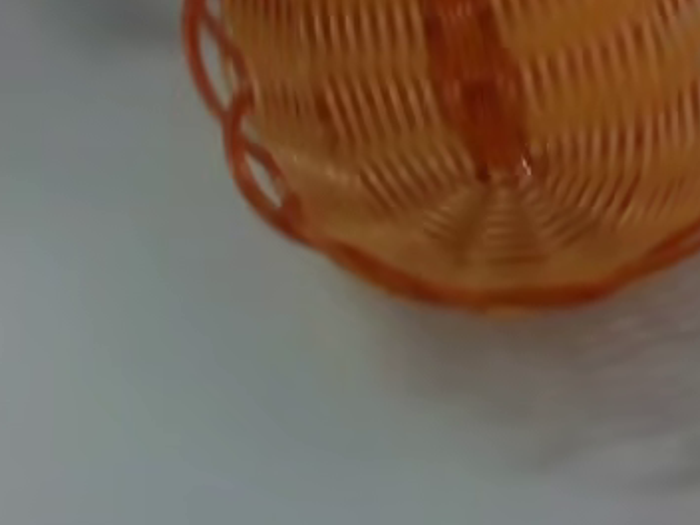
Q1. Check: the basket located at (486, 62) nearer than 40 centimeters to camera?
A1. Yes.

